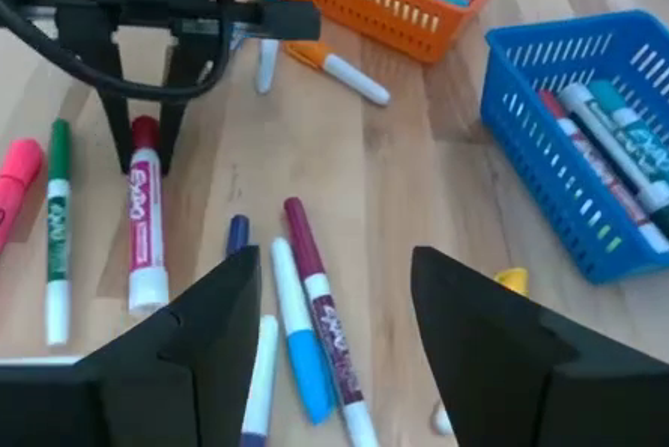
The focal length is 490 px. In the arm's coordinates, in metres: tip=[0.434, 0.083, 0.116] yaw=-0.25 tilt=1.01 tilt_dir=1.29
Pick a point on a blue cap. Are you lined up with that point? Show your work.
Blue cap: pixel (307, 355)
Spot straight below the gripper: (300, 397)
Error right in the image ~ 0.003 m
Error up in the image ~ 0.017 m
Image right, in the arm's axes = (cos(yaw), sin(yaw)) = (cos(-0.25), sin(-0.25)) = (0.969, -0.247)
Image up, in the arm's axes = (-sin(yaw), cos(yaw)) = (0.247, 0.969)
Move = error right * image right + error up * image up = 0.003 * (0.969, -0.247) + 0.017 * (0.247, 0.969) = (0.007, 0.016) m
Target = tip + move = (0.434, 0.083) + (0.007, 0.016) = (0.441, 0.099) m
Length of the move = sqrt(0.007**2 + 0.016**2) = 0.017 m
Lined up (within 0.02 m)? 0.017 < 0.02, so yes
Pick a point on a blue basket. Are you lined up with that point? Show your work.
Blue basket: pixel (617, 47)
Spot straight below the gripper: (300, 397)
Error right in the image ~ 0.199 m
Error up in the image ~ 0.203 m
Image right, in the arm's axes = (cos(yaw), sin(yaw)) = (cos(-0.25), sin(-0.25)) = (0.969, -0.247)
Image up, in the arm's axes = (-sin(yaw), cos(yaw)) = (0.247, 0.969)
Move = error right * image right + error up * image up = 0.199 * (0.969, -0.247) + 0.203 * (0.247, 0.969) = (0.243, 0.148) m
Target = tip + move = (0.434, 0.083) + (0.243, 0.148) = (0.677, 0.231) m
Length of the move = sqrt(0.243**2 + 0.148**2) = 0.285 m
Lined up (within 0.02 m)? 0.285 >= 0.02, so no
